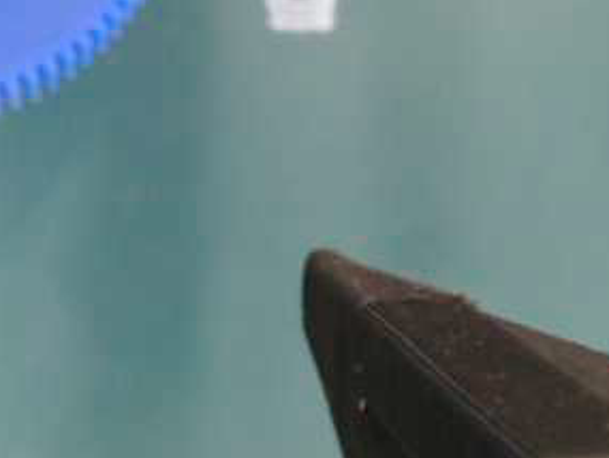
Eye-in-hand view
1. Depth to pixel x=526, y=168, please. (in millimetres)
~364 millimetres.
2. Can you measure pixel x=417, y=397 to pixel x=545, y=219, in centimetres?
~25.5 centimetres.
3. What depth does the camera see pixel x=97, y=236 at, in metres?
~0.341 metres.
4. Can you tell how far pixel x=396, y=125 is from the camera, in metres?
~0.360 metres.
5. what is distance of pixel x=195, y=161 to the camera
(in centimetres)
~34.9 centimetres.
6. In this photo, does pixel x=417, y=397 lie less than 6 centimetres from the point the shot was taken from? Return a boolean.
False
